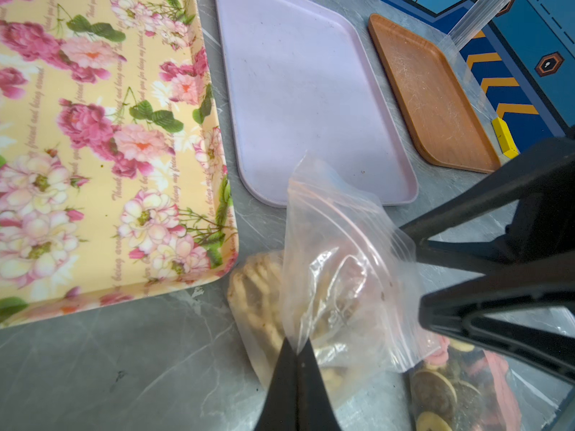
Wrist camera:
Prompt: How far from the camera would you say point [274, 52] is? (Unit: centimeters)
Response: approximately 28.6 centimeters

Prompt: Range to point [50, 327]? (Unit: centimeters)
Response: approximately 13.1 centimeters

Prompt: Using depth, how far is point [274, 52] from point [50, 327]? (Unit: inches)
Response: approximately 11.9 inches

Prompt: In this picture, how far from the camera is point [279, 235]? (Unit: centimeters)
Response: approximately 20.3 centimeters

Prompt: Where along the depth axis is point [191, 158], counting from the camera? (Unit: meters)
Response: approximately 0.194 meters

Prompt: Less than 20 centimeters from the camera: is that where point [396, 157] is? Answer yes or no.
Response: no

